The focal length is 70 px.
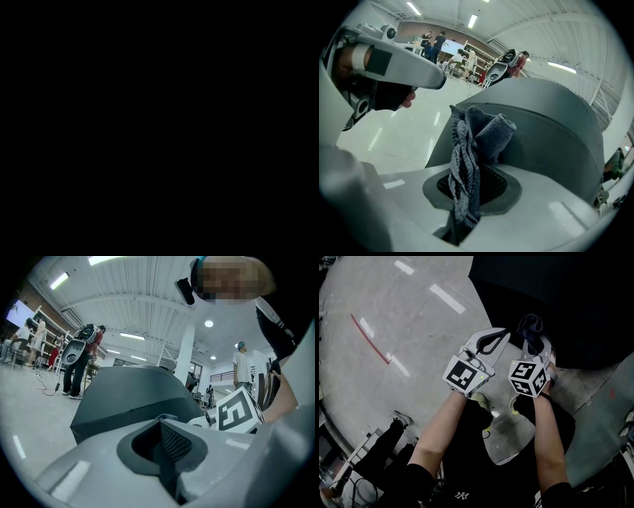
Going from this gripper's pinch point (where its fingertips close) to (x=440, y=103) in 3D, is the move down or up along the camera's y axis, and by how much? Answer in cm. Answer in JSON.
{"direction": "up", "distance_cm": 33.0}

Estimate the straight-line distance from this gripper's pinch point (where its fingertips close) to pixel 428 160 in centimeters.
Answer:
46.9

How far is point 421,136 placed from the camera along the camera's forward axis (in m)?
0.51

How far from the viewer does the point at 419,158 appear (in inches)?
15.38

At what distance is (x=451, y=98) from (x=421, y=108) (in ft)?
1.91

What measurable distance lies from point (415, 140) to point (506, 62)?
1610 mm

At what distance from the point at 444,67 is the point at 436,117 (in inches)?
107.17

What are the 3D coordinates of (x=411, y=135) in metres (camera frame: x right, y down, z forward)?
(-0.495, 0.093, 0.466)

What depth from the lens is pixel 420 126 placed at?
1.859 feet

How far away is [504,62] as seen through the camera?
1032 millimetres

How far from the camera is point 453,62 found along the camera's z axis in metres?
2.06

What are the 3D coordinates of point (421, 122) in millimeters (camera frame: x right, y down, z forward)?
(-496, -12, 599)

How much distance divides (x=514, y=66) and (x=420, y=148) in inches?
68.77

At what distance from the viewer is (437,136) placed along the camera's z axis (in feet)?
1.89

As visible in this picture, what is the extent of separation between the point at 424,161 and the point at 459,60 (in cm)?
301.5

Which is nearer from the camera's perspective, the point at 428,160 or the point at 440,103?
the point at 428,160

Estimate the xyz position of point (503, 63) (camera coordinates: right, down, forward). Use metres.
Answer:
(0.472, -1.015, 1.015)

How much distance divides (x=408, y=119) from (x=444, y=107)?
465mm

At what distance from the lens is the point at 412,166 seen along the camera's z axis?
1.090 feet

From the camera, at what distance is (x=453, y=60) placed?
80.17 inches

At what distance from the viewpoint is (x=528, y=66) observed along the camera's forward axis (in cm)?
355.2
